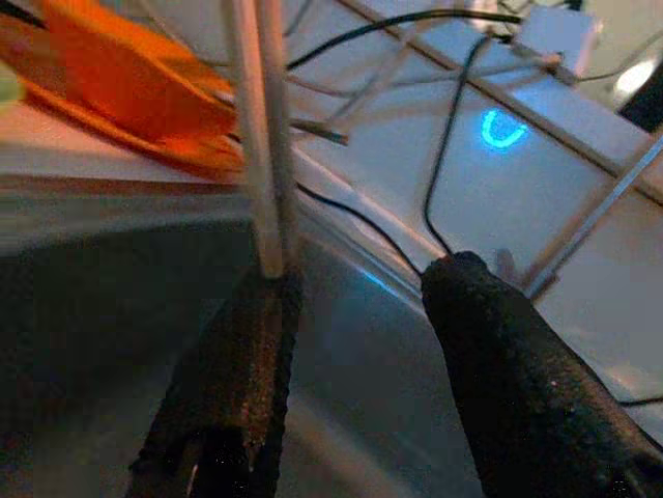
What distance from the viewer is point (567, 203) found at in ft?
1.329

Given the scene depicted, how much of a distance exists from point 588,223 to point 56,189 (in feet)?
1.349

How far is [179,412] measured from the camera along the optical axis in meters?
0.060

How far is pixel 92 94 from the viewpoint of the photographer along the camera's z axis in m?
0.293

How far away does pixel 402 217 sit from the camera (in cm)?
46.4

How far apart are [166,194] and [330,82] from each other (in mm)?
259

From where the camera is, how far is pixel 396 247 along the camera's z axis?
1.521ft

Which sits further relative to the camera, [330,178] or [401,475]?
[330,178]

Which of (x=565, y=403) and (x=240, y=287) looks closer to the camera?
(x=565, y=403)

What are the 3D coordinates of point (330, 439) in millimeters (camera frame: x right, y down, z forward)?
(1, 190, 410)

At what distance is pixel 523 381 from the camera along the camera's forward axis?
6.3 centimetres

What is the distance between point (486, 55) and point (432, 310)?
379 mm

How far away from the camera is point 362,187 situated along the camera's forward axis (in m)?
0.475

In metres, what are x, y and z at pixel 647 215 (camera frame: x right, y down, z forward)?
(0.302, -0.029, 0.394)

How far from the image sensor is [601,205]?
0.378m

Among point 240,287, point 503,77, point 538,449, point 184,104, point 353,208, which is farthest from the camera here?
point 353,208

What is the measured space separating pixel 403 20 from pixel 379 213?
0.637ft

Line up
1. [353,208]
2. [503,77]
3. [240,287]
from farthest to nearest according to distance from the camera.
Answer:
[353,208], [503,77], [240,287]

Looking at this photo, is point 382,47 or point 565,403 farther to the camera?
point 382,47

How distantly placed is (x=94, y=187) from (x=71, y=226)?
0.043 meters

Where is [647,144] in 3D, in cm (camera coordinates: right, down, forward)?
(28.2, -9.0, 36.7)

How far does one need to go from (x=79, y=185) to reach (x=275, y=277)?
0.589ft

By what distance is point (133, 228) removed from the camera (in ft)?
0.721
